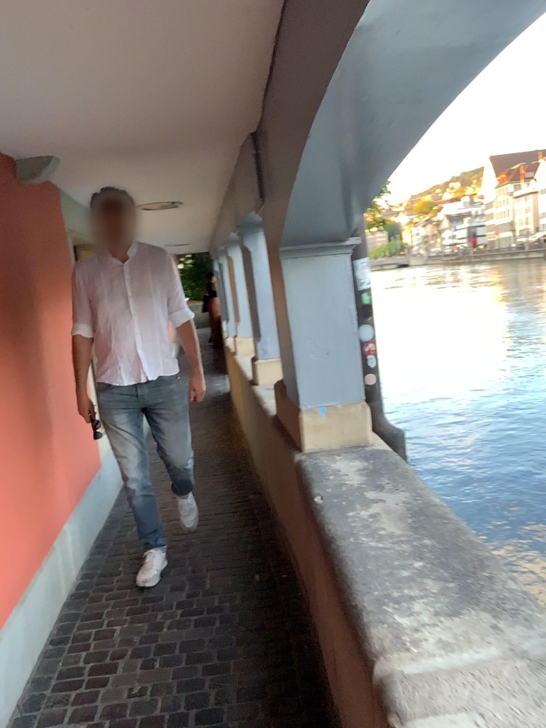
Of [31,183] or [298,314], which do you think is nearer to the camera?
[298,314]

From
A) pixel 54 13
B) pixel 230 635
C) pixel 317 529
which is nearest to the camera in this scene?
pixel 54 13

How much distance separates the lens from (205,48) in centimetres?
175

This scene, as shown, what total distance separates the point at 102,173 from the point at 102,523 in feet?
6.84

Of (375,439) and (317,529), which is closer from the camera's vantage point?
(317,529)

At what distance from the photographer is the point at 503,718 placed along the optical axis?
1.14 m

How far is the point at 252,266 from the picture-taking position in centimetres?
452

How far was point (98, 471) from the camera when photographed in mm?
4523

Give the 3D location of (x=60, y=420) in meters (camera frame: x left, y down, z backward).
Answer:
(1.12, 0.30, -3.59)

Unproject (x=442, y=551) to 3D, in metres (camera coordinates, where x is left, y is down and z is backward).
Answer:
(-0.45, 0.49, -1.80)

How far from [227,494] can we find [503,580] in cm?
314

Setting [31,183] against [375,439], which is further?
[31,183]

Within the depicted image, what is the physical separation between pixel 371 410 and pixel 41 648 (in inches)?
67.5

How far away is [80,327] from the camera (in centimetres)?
355

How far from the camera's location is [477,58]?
1.14 metres

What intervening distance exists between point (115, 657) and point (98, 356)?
58.6 inches

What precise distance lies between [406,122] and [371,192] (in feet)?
1.89

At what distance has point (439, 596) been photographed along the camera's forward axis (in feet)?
5.13

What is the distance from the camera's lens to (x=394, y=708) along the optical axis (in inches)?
47.5

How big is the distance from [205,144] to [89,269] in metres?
0.87

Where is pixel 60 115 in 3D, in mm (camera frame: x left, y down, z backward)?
(710, -830, -2281)

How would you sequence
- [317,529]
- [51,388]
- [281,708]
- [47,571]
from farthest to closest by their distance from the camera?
[51,388] → [47,571] → [281,708] → [317,529]

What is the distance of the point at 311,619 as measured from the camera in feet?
7.03
